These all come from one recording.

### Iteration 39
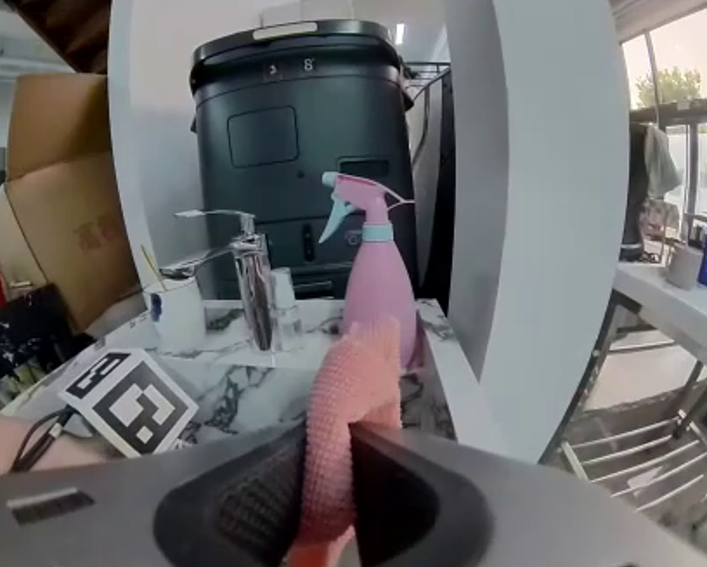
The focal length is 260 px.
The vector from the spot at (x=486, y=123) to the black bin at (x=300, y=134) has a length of thirty-seven centimetres.
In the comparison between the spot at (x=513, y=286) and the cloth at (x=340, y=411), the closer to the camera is the cloth at (x=340, y=411).

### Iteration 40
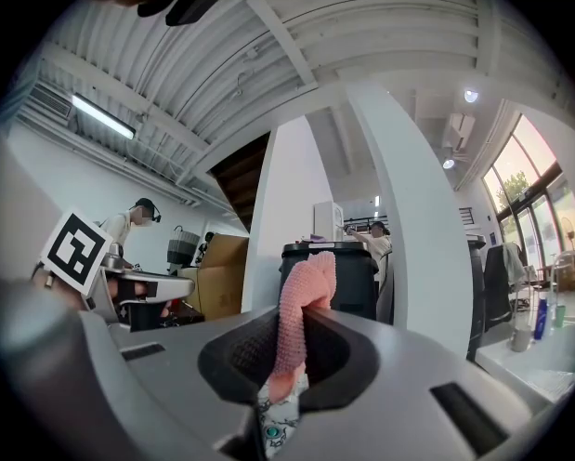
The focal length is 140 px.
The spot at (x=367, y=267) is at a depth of sixty-four centimetres.
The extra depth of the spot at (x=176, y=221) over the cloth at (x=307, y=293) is two hundred sixty-four centimetres.
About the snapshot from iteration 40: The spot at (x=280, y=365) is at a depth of eight centimetres.
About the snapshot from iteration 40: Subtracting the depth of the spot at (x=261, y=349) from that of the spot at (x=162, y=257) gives two hundred twenty-seven centimetres.
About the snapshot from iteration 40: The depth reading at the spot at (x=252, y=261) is ninety centimetres.
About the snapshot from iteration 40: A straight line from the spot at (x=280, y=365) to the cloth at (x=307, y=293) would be six centimetres long.
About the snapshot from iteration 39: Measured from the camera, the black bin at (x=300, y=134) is fifty-two centimetres away.
